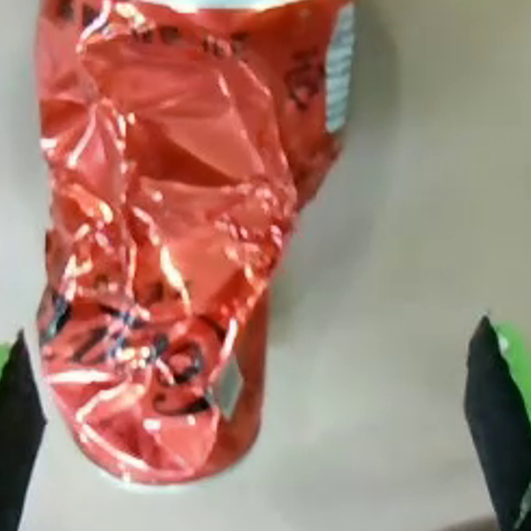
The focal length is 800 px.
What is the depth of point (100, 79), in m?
0.127
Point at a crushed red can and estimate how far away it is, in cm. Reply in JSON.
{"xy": [200, 9], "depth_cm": 11.5}
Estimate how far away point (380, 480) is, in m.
0.233
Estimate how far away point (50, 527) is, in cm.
28.6
